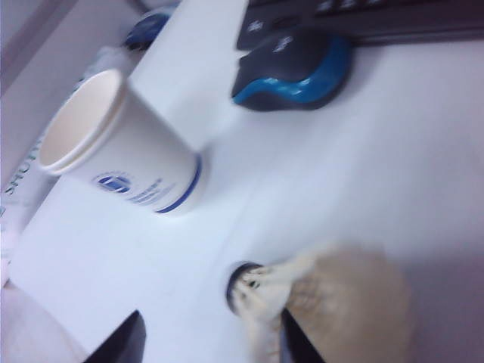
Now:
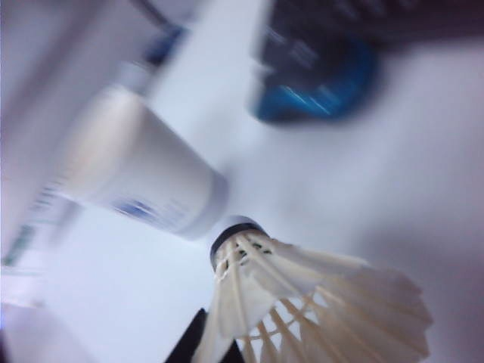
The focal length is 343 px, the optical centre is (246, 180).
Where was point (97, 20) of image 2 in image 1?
[77, 0]
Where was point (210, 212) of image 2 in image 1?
[191, 193]
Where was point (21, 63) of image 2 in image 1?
out of view
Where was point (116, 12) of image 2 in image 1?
out of view
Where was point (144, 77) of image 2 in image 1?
[124, 61]
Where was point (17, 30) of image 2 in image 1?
out of view
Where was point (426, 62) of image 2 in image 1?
[396, 57]
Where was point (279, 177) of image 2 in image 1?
[257, 161]
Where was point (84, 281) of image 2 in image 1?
[60, 261]
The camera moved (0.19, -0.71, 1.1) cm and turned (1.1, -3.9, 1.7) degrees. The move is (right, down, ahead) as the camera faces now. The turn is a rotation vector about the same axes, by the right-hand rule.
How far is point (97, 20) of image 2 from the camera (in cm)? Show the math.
Match in image 1: (77, 0)
Lens distortion: small
Corrected for the turn = (77, 0) rotated by (-1.1, 3.9, -1.7) degrees = (102, 18)
Shift in x = 102 - 97 = 5 px, too small to triangulate
Estimated depth ≈ 61.0 cm
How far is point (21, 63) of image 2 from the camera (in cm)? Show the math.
Match in image 1: out of view, so can't triangulate
Estimated depth ≈ 55.1 cm
